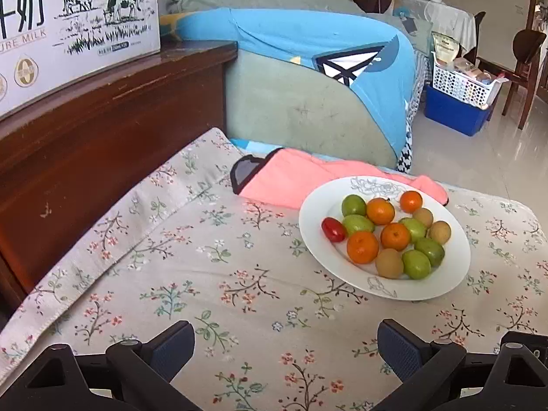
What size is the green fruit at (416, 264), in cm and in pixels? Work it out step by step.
Physical span ≈ 3.0 cm
Edge pixels: (414, 249), (419, 279)
Span in pixels = √((419 − 414)² + (279 − 249)²) = 30 px
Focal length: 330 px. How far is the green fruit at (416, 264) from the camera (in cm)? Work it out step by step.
Distance = focal length × physical span / span in pixels = 330 × 3.0 / 30 = 33.0 cm
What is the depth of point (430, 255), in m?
0.320
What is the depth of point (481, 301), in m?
0.308
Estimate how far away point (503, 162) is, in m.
1.420
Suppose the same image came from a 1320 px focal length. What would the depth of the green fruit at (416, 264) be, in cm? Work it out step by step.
Distance = focal length × physical span / span in pixels = 1320 × 3.0 / 30 = 132.0 cm
